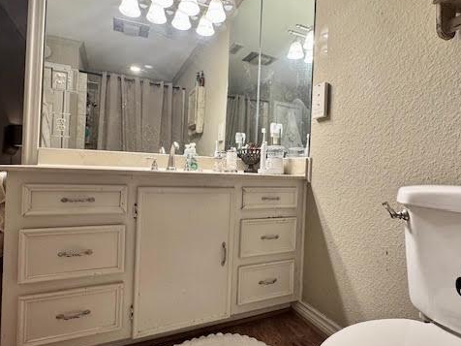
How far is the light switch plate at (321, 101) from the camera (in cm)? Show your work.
Edges: (322, 82), (320, 121)
Real size across the line of sight ≈ 19.4 cm
Size in pixels = sqrt((322 - 320)^2 + (121 - 82)^2) = 39 px
Focal length ≈ 270 px
Depth = focal length * real size / size in pixels = 270 * 19.4 / 39 = 134.3 cm
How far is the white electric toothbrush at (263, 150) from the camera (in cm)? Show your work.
Edges: (265, 128), (261, 173)
Real size across the line of sight ≈ 26.8 cm
Size in pixels = sqrt((265 - 261)^2 + (173 - 128)^2) = 45 px
Depth = focal length * real size / size in pixels = 270 * 26.8 / 45 = 160.8 cm
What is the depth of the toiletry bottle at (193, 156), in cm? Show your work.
Edges: (190, 143), (194, 171)
Real size across the line of sight ≈ 16.5 cm
Size in pixels = sqrt((194 - 190)^2 + (171 - 143)^2) = 28 px
Depth = focal length * real size / size in pixels = 270 * 16.5 / 28 = 159.1 cm
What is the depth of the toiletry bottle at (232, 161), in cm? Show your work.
Edges: (232, 147), (232, 172)
Real size across the line of sight ≈ 15.4 cm
Size in pixels = 172 - 147 = 25 px
Depth = focal length * real size / size in pixels = 270 * 15.4 / 25 = 166.3 cm
